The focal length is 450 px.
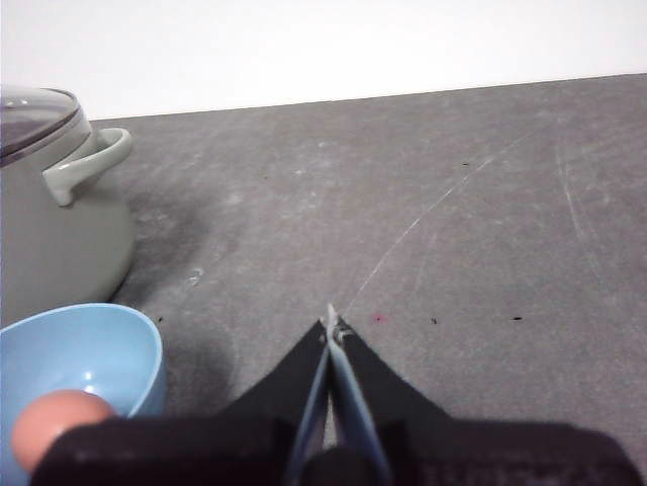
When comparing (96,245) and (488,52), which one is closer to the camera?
(96,245)

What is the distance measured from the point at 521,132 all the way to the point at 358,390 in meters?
0.548

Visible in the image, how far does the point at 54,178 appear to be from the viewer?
0.914 feet

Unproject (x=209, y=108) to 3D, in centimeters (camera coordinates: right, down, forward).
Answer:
(-21.0, -22.8, 78.6)

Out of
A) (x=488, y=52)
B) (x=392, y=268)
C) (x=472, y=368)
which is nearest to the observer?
(x=472, y=368)

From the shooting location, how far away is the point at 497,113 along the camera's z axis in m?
0.621

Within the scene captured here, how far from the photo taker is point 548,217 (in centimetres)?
39.6

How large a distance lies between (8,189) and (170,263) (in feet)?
0.507

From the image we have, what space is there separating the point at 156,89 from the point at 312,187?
441 millimetres

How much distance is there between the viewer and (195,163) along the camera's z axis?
59.2cm

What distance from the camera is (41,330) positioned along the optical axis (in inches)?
10.35

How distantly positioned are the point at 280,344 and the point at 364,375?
0.710 ft

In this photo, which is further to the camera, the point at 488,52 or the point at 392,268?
the point at 488,52

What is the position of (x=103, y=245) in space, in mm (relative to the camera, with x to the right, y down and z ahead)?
(-161, 3, 323)

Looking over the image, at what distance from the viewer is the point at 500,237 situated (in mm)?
378

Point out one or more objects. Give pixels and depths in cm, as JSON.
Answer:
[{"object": "plate", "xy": [112, 350], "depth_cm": 27.1}, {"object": "egg", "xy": [56, 423], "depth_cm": 21.8}]

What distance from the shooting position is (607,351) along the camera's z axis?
0.883ft

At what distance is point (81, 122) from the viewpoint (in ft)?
1.047
